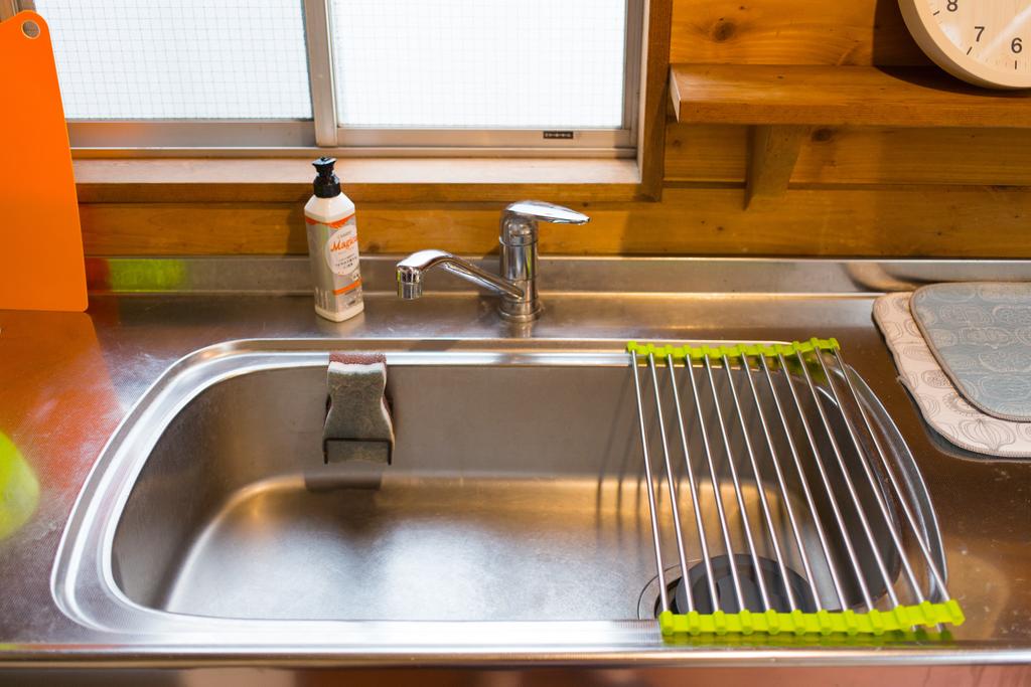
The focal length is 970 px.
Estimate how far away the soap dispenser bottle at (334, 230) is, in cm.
125.4
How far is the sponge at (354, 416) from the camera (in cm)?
121.4
